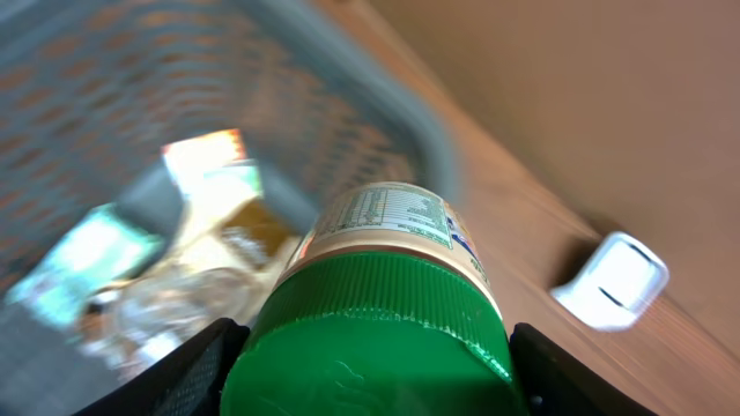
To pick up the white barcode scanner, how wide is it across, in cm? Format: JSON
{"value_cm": 14.3}
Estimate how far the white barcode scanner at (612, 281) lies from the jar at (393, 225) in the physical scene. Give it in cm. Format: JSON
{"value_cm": 56.6}
